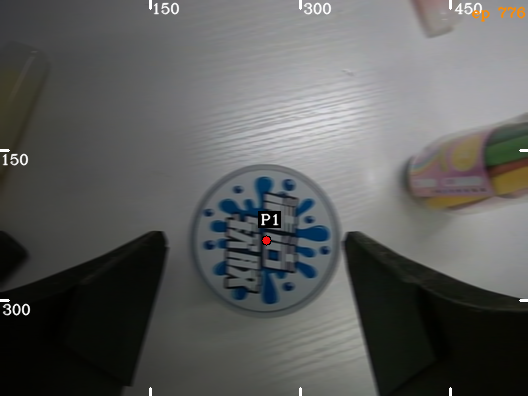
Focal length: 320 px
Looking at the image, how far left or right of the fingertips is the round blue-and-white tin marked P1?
Right: 0.6 cm.
